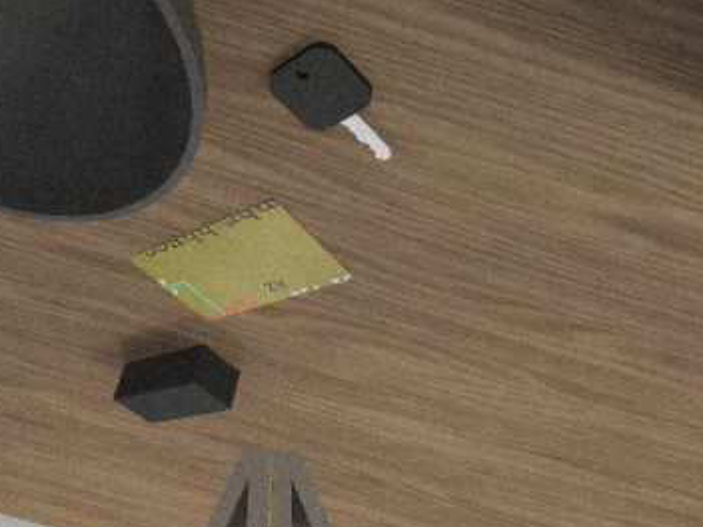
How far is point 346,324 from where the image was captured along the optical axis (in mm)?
344

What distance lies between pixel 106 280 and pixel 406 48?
0.192 metres

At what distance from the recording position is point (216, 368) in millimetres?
380

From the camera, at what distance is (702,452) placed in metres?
0.392

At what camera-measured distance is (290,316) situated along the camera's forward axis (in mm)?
346

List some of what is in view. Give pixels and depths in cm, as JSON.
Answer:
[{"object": "key", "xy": [326, 92], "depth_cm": 23.6}, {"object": "card", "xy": [242, 262], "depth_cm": 31.6}, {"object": "box", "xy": [178, 384], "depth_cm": 36.8}]

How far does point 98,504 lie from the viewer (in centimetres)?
62.6

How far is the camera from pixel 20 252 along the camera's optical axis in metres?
0.334

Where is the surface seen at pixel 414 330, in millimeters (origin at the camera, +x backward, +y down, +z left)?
(-340, 31, -27)

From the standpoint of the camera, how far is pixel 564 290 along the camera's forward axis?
11.94 inches

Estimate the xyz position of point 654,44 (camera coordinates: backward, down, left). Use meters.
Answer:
(-0.213, -0.059, -0.081)

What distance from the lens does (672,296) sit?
0.976ft
